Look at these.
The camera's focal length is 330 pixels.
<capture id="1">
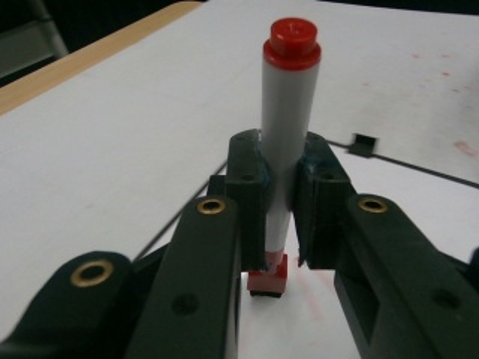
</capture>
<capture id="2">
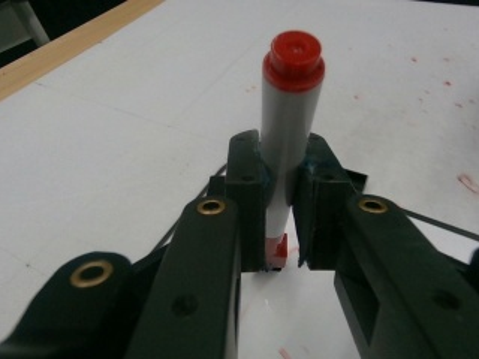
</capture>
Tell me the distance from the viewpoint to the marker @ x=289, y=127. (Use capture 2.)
3.2 inches.

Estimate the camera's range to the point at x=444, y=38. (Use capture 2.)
11.3 inches.

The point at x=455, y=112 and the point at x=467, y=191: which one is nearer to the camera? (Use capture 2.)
The point at x=467, y=191.

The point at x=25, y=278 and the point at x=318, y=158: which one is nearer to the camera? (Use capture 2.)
The point at x=318, y=158.

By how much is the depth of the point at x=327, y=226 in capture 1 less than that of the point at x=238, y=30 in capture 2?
9.6 inches.

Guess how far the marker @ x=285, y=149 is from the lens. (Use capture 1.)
3.5 inches.

